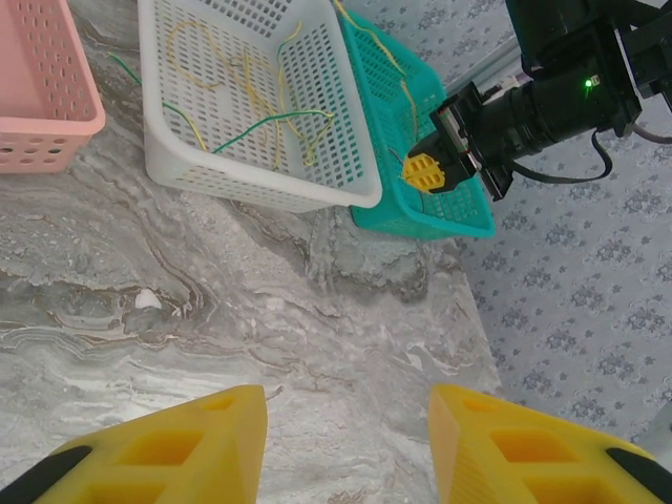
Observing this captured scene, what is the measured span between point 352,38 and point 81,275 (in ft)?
1.533

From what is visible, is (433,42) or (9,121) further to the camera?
(433,42)

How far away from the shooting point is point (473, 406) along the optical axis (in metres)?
0.079

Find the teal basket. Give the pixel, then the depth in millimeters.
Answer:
[431, 218], 532 millimeters

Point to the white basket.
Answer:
[264, 190]

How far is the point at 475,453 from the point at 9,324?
0.328 m

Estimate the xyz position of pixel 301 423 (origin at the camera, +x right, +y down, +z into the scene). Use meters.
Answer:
(-0.039, 0.170, 0.407)

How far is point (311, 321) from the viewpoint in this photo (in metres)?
0.466

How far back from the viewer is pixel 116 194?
365 mm

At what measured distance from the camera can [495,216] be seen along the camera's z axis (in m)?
0.814

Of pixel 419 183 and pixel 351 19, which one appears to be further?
pixel 351 19

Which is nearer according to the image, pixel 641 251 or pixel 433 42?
pixel 641 251

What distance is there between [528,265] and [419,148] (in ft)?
1.545

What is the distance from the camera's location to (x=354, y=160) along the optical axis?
0.498 m

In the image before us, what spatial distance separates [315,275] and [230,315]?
13.1cm

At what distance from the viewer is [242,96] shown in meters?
0.522

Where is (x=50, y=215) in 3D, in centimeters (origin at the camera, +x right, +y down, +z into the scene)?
(-22.9, -2.9, 32.2)

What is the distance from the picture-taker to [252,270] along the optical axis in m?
0.438

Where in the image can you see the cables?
[275, 117]

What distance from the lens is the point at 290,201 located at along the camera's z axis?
461mm
